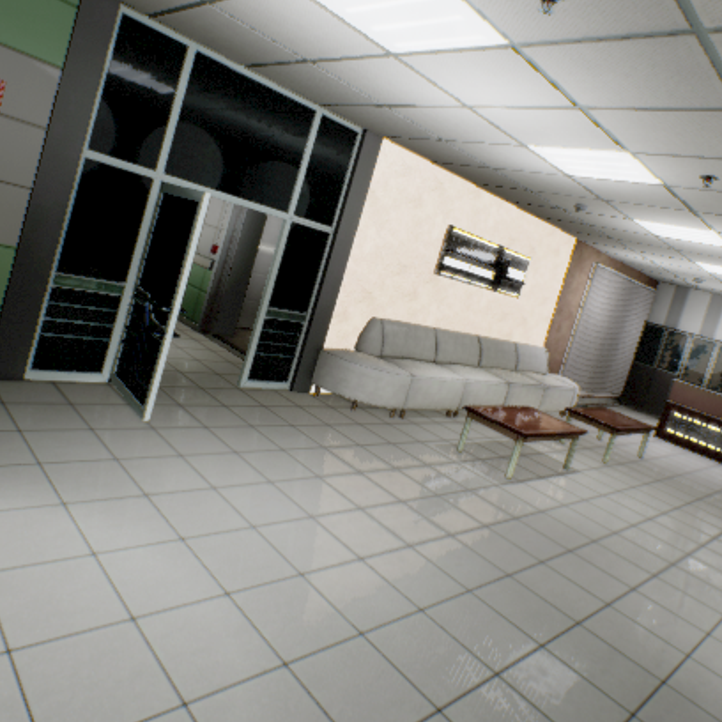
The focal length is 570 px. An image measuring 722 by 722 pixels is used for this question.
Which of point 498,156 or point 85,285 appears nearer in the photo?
point 85,285

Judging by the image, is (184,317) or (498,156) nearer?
(498,156)

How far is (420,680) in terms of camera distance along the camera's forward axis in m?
2.91

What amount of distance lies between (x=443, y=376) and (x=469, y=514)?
2.84 meters

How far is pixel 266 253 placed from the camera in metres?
9.92

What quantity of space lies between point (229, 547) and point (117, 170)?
336 cm

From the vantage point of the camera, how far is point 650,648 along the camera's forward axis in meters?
3.85

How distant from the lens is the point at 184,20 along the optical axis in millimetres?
4251

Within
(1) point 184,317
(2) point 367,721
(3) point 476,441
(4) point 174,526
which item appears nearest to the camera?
(2) point 367,721

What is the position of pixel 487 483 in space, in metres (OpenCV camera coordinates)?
(1.24, 1.17, 5.91)

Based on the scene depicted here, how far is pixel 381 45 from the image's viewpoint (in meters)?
3.70

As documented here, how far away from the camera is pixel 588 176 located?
581 cm

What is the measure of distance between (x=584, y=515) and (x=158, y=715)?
4.64 metres

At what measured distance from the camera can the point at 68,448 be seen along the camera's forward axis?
156 inches

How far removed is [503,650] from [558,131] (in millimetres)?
3796

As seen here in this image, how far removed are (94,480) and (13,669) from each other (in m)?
1.53

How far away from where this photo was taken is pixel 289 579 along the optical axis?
3336 millimetres

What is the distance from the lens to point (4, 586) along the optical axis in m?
2.61

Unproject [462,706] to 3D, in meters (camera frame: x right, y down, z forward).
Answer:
(0.45, 1.53, 2.84)

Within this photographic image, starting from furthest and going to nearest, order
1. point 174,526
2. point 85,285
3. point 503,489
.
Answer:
point 503,489 > point 85,285 > point 174,526

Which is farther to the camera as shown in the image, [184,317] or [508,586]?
[184,317]

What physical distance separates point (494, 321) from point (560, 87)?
629 cm

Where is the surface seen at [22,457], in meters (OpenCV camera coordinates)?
(-2.17, 0.59, 3.67)
